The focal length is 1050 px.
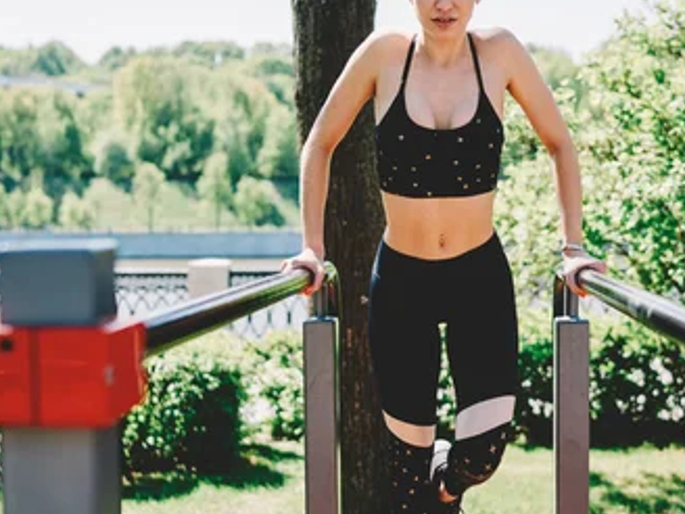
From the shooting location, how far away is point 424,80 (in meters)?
2.90

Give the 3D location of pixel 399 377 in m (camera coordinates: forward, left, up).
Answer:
(2.94, -0.16, -0.33)

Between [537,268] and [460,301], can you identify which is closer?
[460,301]

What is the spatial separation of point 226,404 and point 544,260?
2389mm

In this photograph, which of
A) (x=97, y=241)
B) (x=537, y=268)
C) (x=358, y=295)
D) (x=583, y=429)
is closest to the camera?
(x=97, y=241)

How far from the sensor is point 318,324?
8.38 feet

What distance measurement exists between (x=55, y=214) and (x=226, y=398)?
45730 millimetres

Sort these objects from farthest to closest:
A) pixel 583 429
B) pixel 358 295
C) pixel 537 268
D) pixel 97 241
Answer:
pixel 537 268, pixel 358 295, pixel 583 429, pixel 97 241

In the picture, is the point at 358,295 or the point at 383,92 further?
the point at 358,295

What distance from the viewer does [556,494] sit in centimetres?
278

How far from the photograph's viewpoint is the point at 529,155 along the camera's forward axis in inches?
313

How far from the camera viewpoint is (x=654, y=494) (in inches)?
271

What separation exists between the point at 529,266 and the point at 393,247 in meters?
4.35

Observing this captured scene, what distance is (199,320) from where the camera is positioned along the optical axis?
1541 millimetres

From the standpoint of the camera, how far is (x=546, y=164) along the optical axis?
7.49 metres

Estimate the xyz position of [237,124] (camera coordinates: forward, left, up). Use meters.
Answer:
(59.82, 5.90, 7.48)

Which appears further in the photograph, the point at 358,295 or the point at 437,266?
the point at 358,295

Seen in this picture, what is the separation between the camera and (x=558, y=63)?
46.9 meters

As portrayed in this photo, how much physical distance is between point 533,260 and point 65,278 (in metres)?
6.26

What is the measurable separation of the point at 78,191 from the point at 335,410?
57.7 m

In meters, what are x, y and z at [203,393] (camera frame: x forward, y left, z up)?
(7.25, 0.93, -0.92)

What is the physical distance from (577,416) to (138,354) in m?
1.78

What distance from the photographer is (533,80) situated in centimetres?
300
